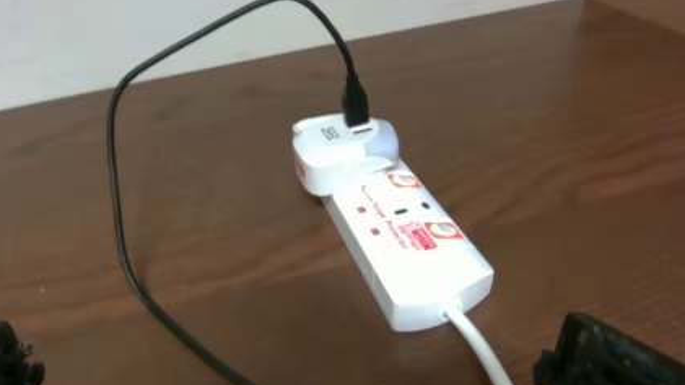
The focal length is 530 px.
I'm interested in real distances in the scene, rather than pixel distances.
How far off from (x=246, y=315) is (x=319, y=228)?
0.280 feet

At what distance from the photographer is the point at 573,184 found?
15.62 inches

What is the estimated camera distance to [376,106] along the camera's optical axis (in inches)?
19.86

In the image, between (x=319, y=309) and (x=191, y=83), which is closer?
(x=319, y=309)

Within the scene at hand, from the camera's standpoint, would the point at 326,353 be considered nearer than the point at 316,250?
Yes

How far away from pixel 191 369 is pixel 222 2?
1.364 feet

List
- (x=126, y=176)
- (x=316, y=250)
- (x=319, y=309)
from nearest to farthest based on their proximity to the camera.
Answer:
(x=319, y=309)
(x=316, y=250)
(x=126, y=176)

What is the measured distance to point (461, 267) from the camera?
29.3 cm

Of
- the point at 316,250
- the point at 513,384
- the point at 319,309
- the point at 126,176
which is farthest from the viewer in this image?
the point at 126,176

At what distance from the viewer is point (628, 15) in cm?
65.2

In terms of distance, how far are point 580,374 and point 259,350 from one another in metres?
0.213

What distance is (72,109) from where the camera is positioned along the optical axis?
529 millimetres

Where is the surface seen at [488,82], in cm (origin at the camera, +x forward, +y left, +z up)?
(53.4, -14.1, 10.9)

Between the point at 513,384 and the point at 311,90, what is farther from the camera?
the point at 311,90

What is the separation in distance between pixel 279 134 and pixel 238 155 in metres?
0.044

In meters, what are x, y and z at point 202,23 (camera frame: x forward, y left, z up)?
(0.560, 0.154, 0.186)

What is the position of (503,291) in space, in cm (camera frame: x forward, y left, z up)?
(31.7, -9.0, -5.7)

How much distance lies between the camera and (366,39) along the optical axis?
0.639 m

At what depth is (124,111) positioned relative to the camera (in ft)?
1.697

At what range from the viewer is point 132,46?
54.6 cm

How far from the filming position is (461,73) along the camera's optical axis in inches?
21.70

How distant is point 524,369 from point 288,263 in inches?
5.63

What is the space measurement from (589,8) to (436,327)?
1.787ft
